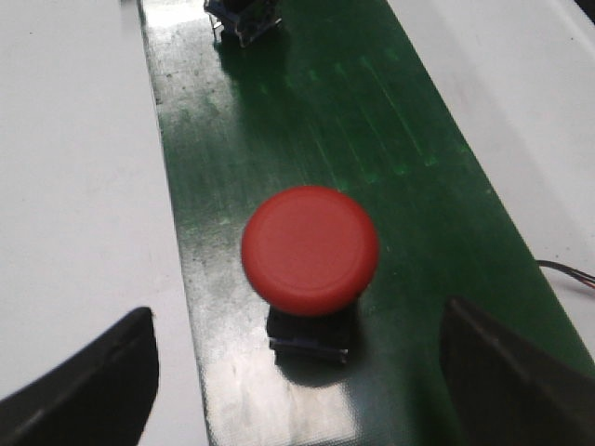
<question>How far ahead of the fingertips, along the approach axis, is the red button?</question>
<answer>0.9 inches</answer>
<question>need to line up on the red button, how much each way</question>
<answer>Right 0.0 inches; up 0.7 inches</answer>
